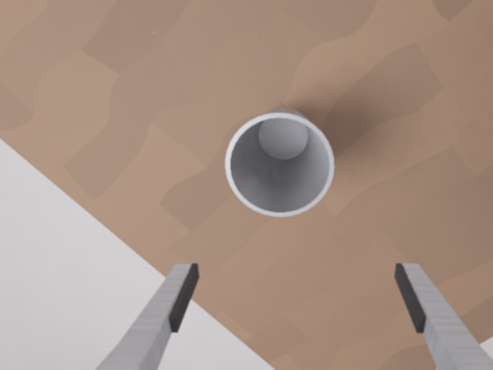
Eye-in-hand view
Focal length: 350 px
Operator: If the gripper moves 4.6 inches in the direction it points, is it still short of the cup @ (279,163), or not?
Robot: yes
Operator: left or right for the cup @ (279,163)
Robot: Aligning the TCP with the cup @ (279,163) requires a shift to the left.
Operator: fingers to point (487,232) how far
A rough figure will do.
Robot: The distance separating point (487,232) from the fingertips is 32 centimetres.
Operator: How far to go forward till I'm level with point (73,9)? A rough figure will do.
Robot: The fingertips would draw even with point (73,9) after a forward move of 23 centimetres.
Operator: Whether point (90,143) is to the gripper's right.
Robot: no
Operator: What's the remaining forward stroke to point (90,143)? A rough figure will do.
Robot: The approach depth from the fingertips to point (90,143) is about 23 centimetres.
